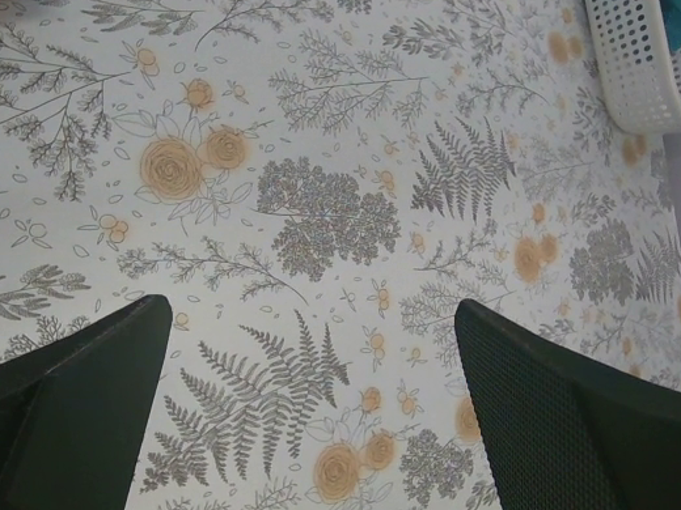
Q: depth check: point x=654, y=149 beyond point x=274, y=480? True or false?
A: true
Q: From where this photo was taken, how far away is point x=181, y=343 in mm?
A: 307 mm
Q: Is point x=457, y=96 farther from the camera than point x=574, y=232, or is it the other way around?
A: point x=574, y=232
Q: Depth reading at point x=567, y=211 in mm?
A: 580 mm
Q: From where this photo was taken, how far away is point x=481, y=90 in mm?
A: 506 mm
